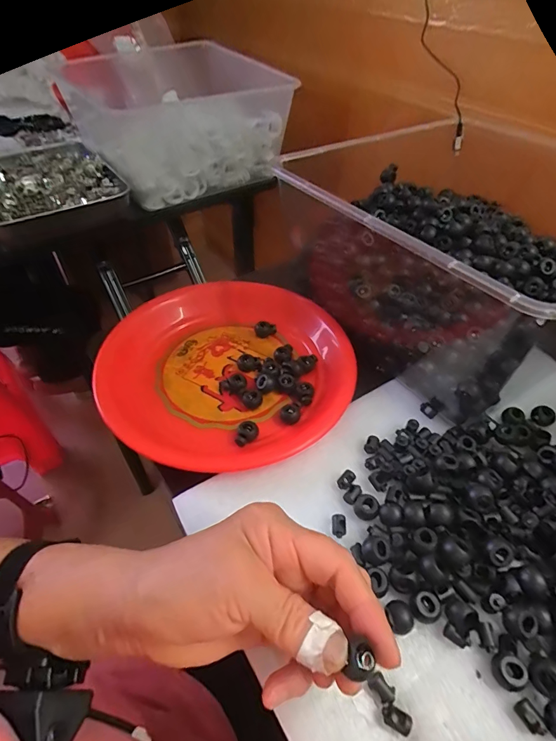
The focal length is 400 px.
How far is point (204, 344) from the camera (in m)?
0.352
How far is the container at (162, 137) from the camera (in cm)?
61.7
